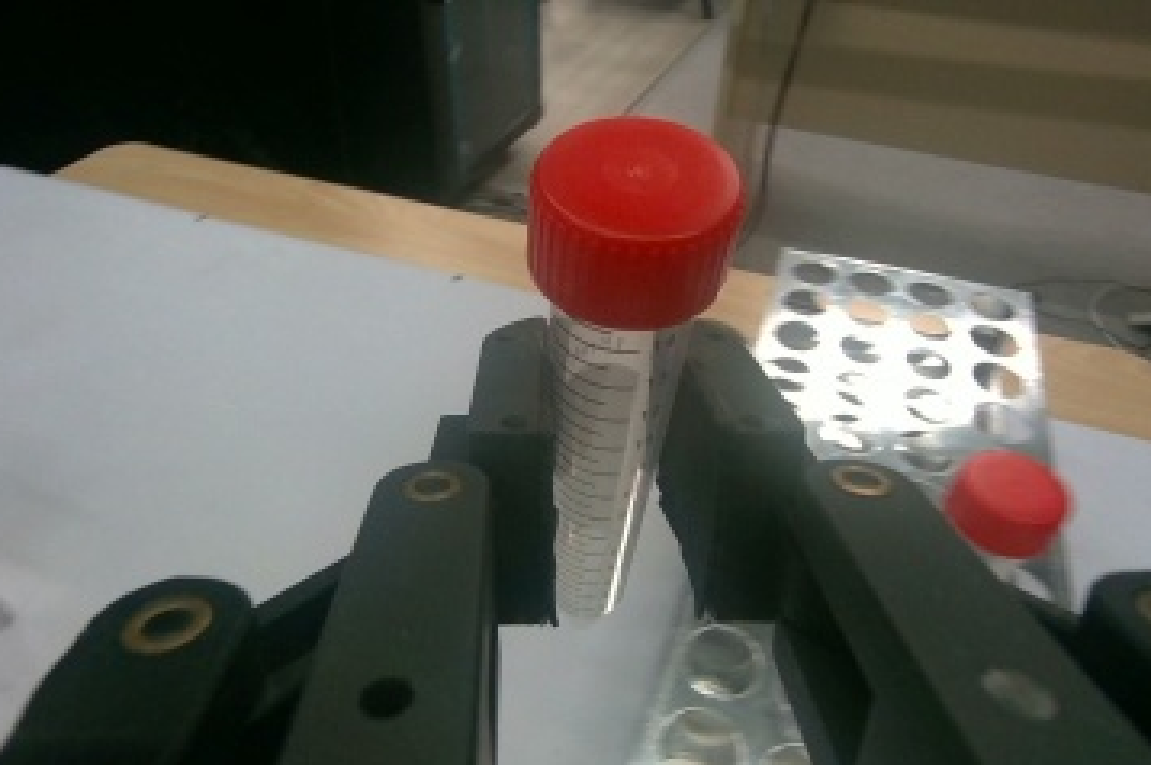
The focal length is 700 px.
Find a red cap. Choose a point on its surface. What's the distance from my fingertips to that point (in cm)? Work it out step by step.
Where the fingertips would meet: pixel (611, 426), depth ≈ 11.2 cm
Red cap: pixel (638, 200), depth ≈ 6.3 cm
Ahead = object depth - fingertip depth = 6.3 - 11.2 = -4.9 cm
Right of the fingertips ≈ -0.1 cm
Down from the fingertips ≈ -2.3 cm
Straight-line distance = √(ahead² + right² + down²) = √((-4.9)² + (-0.1)² + (-2.3)²) = 5.4 cm
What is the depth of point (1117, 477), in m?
0.316
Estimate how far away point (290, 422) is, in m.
0.340
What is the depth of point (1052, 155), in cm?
124.5
